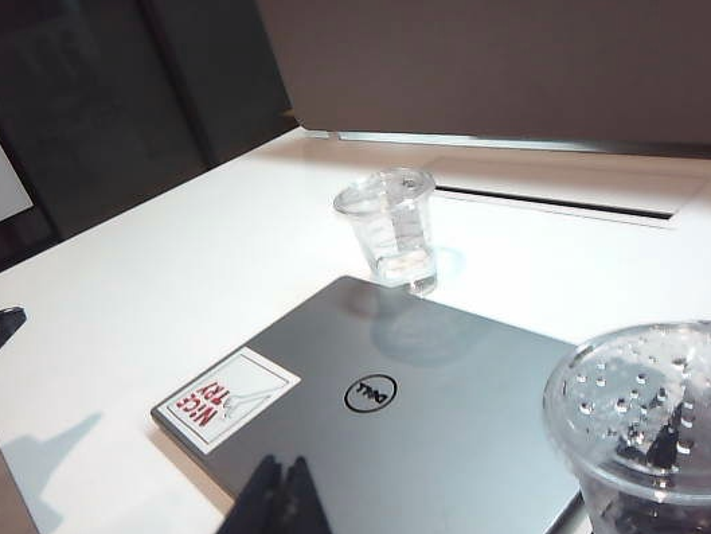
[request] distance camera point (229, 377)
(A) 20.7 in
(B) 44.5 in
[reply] (A)
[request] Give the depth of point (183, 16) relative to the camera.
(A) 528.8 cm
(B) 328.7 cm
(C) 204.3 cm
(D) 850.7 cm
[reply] (B)
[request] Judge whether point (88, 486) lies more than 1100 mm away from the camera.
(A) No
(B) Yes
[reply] (A)
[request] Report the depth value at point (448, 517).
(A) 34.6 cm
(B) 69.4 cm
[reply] (A)
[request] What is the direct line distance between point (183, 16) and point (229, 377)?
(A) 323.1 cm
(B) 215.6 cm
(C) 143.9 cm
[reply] (A)
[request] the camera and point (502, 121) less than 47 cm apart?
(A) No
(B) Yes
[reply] (A)
